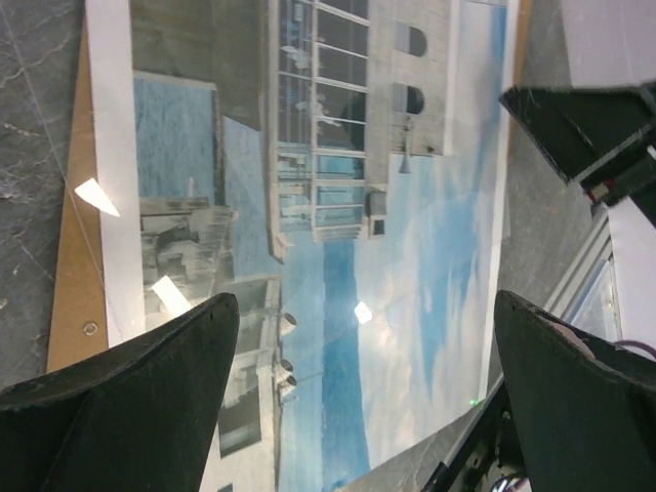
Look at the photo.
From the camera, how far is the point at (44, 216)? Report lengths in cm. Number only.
16.9
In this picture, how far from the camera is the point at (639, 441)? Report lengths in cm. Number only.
6.5
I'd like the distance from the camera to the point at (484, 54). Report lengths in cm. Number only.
31.8
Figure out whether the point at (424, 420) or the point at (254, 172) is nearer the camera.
point at (254, 172)
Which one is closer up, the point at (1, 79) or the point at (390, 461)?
point at (1, 79)
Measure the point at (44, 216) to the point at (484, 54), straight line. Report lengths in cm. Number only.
29.5
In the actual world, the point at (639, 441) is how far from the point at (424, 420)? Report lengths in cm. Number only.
29.0
